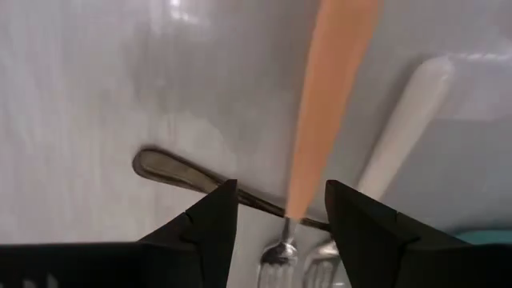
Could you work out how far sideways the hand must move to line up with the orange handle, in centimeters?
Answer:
right by 2.3
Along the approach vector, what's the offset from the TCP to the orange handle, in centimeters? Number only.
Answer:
1.0
